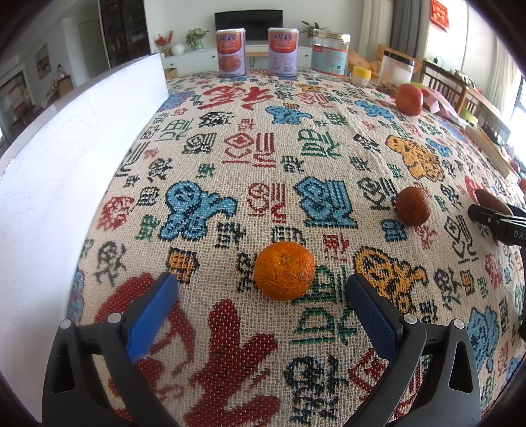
Operator: After rotating this photo by 360 degrees, is the red apple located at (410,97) to the left or right of the small mandarin located at (283,267)?
Robot: right
Operator: If the items were listed from top to bottom as they appear in the image, would the red apple come before the small mandarin located at (283,267)?
Robot: yes
Operator: Suppose the small mandarin located at (283,267) gets packed so it sits right over the red apple. In the photo, does the small mandarin located at (283,267) move left or right?
Robot: right
